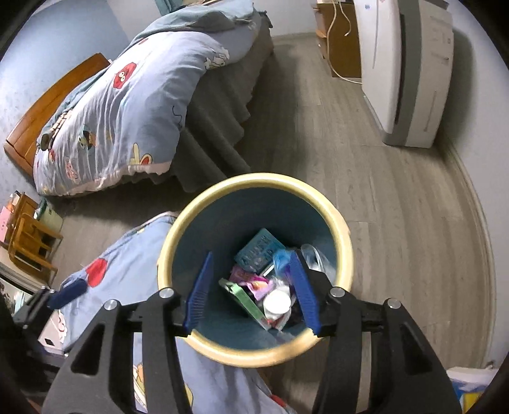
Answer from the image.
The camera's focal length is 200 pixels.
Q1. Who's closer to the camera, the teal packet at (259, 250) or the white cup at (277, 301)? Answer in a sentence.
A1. Of the teal packet at (259, 250) and the white cup at (277, 301), nearest the camera position is the white cup.

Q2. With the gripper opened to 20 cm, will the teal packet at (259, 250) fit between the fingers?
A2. Yes.

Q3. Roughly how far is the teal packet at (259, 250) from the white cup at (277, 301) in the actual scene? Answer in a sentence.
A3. The estimated distance from the white cup at (277, 301) to the teal packet at (259, 250) is 4.5 in.

